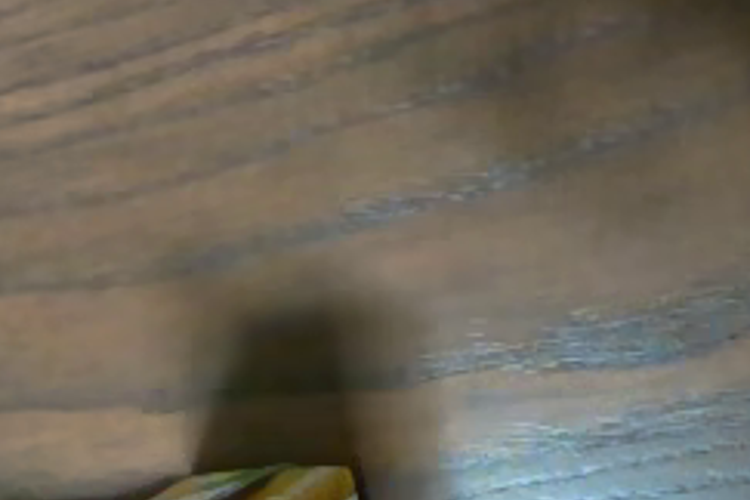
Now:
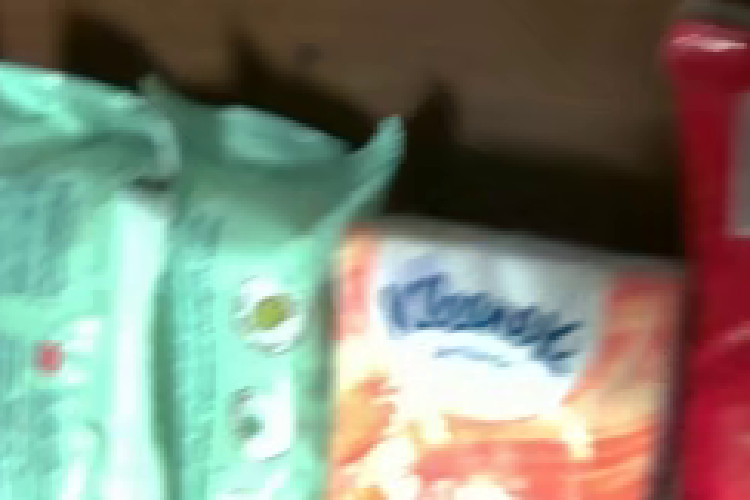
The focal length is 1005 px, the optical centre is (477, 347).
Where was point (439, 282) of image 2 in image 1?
out of view
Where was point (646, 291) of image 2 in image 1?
out of view
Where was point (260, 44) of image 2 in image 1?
out of view
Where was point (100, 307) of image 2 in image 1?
out of view
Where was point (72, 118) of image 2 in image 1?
out of view
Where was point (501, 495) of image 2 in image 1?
out of view
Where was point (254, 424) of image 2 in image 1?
out of view
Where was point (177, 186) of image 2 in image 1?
out of view
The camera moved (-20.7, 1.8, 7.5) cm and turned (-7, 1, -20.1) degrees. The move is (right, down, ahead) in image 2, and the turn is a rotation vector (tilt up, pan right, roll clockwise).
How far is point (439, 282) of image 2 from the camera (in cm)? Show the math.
Match in image 1: out of view, so can't triangulate
Depth ≈ 14.6 cm
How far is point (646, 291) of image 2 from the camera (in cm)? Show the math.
Match in image 1: out of view, so can't triangulate
Depth ≈ 14.0 cm
